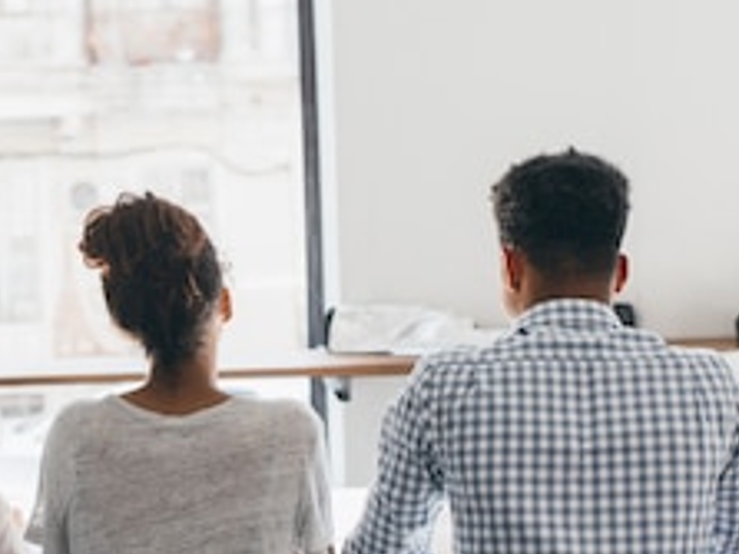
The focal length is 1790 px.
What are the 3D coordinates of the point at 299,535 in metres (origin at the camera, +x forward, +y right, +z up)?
(2.11, -0.08, -0.30)

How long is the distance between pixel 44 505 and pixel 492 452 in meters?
0.54

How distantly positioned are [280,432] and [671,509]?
0.45m

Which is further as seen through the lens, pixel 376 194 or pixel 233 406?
pixel 376 194

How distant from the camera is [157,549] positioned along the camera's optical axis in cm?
206

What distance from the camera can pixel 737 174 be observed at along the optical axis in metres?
5.03

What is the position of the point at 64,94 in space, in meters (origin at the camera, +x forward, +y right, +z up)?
(5.36, -0.92, 0.55)

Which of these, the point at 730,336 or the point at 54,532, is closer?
the point at 54,532

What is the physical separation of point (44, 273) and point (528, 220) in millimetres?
3429

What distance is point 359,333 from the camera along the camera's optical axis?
188 inches

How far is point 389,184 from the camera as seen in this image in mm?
4976

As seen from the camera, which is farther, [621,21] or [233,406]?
[621,21]

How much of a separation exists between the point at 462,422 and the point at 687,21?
315cm

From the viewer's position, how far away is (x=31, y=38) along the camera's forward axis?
5.34 m

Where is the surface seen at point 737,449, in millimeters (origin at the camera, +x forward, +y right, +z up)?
(2173, 437, -206)

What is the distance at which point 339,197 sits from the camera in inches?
196

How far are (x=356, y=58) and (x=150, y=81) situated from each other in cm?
75

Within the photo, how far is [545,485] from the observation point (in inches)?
80.6

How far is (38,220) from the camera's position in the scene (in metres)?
5.39

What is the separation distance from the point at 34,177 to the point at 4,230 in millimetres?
189

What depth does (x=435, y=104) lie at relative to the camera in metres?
4.96
